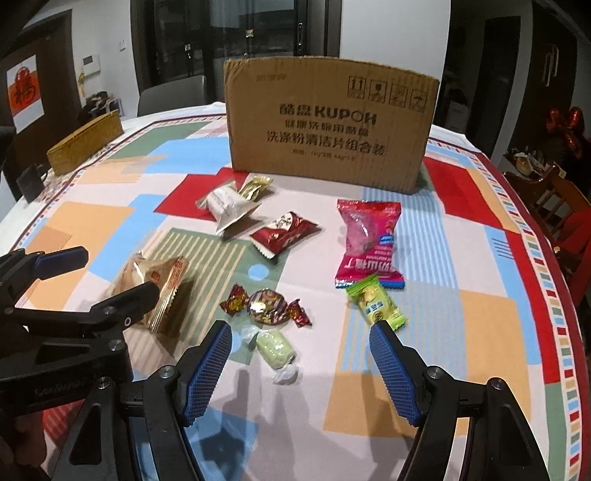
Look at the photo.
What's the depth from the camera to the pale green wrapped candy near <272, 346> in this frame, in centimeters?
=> 14.2
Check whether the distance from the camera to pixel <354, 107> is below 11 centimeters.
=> No.
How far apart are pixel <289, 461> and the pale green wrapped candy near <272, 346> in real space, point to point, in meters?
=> 0.076
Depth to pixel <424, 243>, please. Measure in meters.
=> 0.221
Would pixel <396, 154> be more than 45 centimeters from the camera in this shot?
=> No.
